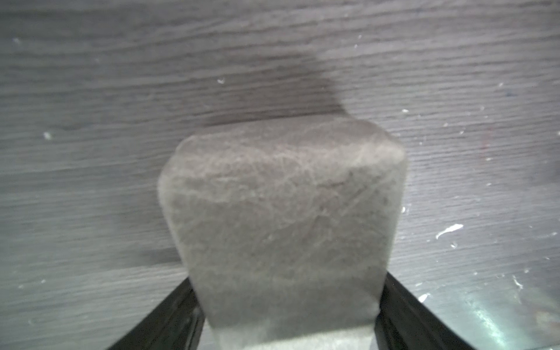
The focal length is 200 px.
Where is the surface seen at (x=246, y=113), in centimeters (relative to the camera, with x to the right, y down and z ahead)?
(-1.4, -1.9, 7.1)

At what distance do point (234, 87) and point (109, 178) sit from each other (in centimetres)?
5.9

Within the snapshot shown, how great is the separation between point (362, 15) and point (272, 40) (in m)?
0.030

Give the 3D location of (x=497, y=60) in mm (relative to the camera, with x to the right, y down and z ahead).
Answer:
(81, -39, 74)

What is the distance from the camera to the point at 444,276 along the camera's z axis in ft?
0.418

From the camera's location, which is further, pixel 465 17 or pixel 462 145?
pixel 462 145

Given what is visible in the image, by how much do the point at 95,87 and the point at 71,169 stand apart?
0.032m

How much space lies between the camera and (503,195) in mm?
104

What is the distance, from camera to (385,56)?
0.226ft

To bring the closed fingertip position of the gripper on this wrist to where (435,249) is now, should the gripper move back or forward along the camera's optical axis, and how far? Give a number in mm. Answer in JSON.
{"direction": "forward", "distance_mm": 20}

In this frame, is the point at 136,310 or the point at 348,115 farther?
the point at 136,310

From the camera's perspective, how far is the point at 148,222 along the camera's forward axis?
0.279ft

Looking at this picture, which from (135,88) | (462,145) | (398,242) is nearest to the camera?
(135,88)

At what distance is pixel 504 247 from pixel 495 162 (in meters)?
0.068

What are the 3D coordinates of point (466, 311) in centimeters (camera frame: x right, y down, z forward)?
(13.9, 10.2, 15.0)

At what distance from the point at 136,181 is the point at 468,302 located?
0.734ft

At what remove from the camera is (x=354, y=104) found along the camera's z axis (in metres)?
0.075

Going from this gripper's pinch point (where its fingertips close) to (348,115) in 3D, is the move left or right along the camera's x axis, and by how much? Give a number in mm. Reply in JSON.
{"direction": "right", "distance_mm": 25}

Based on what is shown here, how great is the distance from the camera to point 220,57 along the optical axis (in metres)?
0.063

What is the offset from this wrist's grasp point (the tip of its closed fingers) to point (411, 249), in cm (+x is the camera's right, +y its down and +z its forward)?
(7.3, -0.7, 1.7)

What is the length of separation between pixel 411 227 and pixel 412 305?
4.4 cm

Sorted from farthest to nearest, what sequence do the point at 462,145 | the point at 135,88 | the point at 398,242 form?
the point at 398,242
the point at 462,145
the point at 135,88

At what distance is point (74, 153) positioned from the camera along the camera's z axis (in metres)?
0.070

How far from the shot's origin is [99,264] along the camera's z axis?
9.1 centimetres

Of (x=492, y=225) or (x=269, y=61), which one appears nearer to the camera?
(x=269, y=61)

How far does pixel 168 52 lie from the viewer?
0.201 feet

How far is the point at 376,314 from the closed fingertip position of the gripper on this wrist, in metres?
0.040
